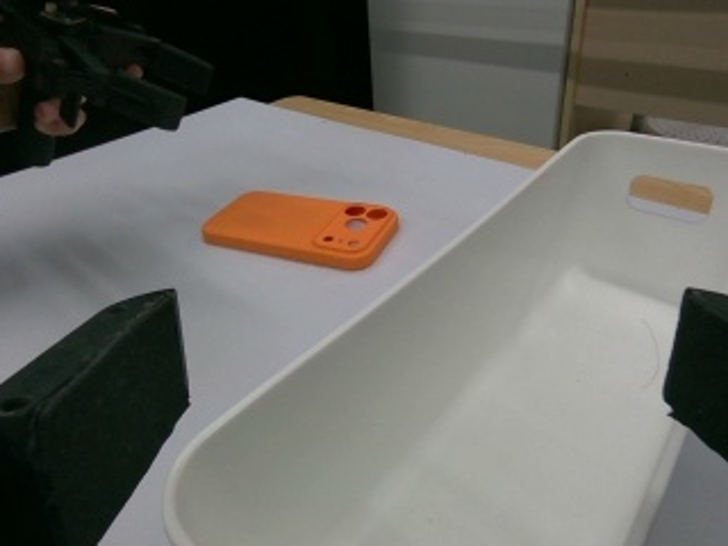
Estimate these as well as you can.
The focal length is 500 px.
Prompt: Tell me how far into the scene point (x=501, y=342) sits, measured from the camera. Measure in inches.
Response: The depth is 10.3 inches.

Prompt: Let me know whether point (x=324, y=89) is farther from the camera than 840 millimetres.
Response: yep

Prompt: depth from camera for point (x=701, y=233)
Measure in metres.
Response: Roughly 0.256 metres from the viewpoint.

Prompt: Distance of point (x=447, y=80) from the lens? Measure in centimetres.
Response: About 159.1 centimetres.

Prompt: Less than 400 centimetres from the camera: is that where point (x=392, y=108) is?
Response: yep

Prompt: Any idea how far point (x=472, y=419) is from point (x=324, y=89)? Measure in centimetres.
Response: About 160.2 centimetres apart.

